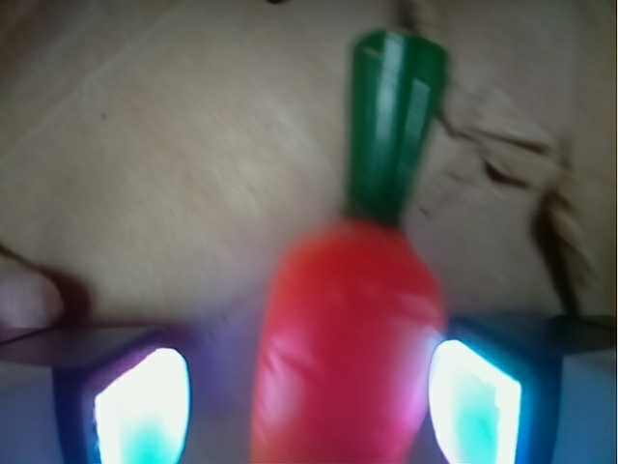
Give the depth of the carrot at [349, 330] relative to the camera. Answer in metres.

About 0.054m from the camera.

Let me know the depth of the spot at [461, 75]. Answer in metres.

0.065m from the camera.

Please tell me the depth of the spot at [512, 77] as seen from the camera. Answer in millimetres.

I'd estimate 64mm.

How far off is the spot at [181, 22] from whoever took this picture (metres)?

0.067m.

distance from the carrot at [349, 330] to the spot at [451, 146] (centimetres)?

Approximately 4.4cm.

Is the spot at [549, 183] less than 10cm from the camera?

Yes

